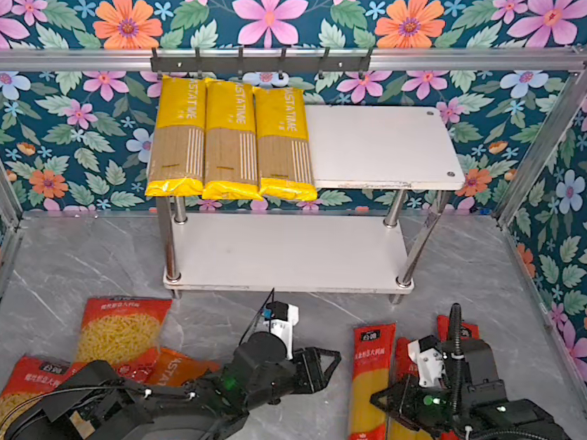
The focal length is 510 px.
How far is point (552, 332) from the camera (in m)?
1.080
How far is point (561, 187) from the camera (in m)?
1.070
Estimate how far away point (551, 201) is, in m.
1.099
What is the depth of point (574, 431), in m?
0.908
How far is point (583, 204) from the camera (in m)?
1.004
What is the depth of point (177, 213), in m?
1.113
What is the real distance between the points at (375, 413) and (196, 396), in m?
0.359
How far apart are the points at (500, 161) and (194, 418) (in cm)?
93.1
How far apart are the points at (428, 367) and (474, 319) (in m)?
0.289
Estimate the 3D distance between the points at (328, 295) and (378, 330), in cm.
17.0
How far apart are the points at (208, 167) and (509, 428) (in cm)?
52.7
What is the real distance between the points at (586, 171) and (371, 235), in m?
0.419
